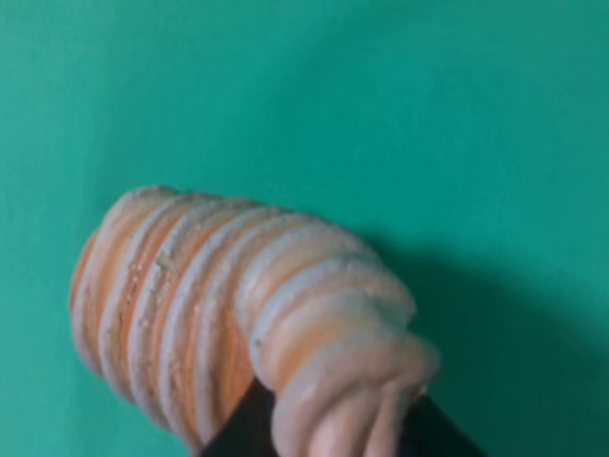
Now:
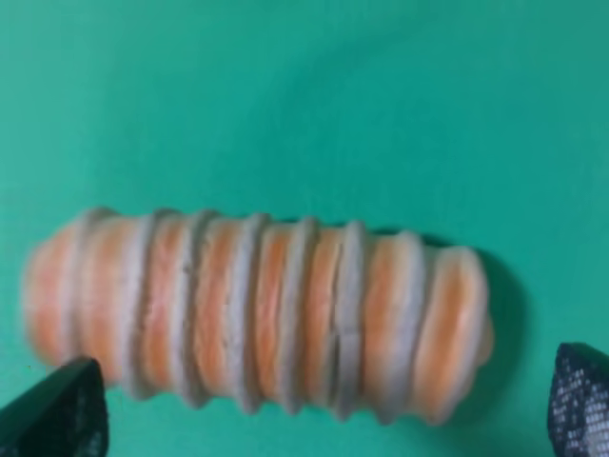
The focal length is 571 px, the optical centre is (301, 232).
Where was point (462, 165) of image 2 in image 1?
[509, 147]
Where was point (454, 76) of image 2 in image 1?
[506, 39]
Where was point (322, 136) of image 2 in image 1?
[344, 105]
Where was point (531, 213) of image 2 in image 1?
[587, 208]
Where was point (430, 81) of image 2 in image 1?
[477, 44]
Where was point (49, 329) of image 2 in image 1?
moved
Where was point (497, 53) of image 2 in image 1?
[560, 14]
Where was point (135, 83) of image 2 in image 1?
[133, 33]
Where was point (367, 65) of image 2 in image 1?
[403, 22]
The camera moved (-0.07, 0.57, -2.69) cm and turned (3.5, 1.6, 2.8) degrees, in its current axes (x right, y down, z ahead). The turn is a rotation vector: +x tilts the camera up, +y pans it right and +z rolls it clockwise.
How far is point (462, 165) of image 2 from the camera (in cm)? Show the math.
Match in image 1: (509, 147)
Lens distortion: small
Without the rotation = (509, 147) rotated by (-3.5, -1.6, -2.8) degrees = (486, 174)
Shift in x = 486 − 462 = 24 px
Pixels from centre = 486 − 301 = 185 px
Depth = (focal length × move right − pixels from centre × move ahead) / shift = (571 × (-0.07) − 185 × (-2.69)) / 24 = (-39.97 − (-497.65)) / 24 = 457.68 / 24 = 19.1 cm
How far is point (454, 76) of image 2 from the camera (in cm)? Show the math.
Match in image 1: (506, 39)
Lens distortion: small
Without the rotation = (506, 39) rotated by (-3.5, -1.6, -2.8) degrees = (476, 70)
Shift in x = 476 − 454 = 22 px
Pixels from centre = 476 − 301 = 175 px
Depth = (focal length × move right − pixels from centre × move ahead) / shift = (571 × (-0.07) − 175 × (-2.69)) / 22 = (-39.97 − (-470.75)) / 22 = 430.78 / 22 = 19.6 cm
